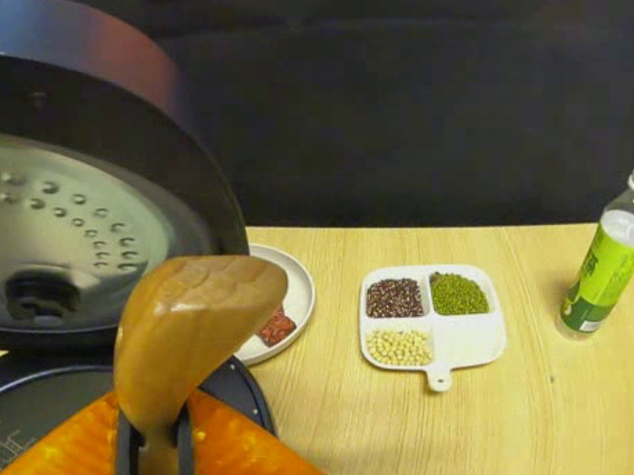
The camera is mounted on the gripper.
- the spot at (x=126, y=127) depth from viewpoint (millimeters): 90
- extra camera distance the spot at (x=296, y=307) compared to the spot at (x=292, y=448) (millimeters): 136
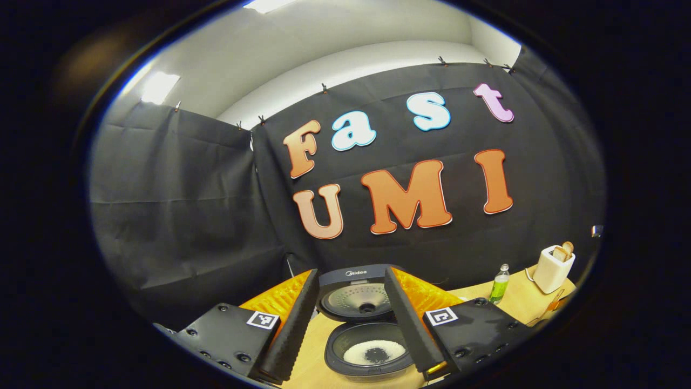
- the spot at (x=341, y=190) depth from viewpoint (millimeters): 855
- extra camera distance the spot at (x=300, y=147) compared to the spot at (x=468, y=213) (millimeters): 382
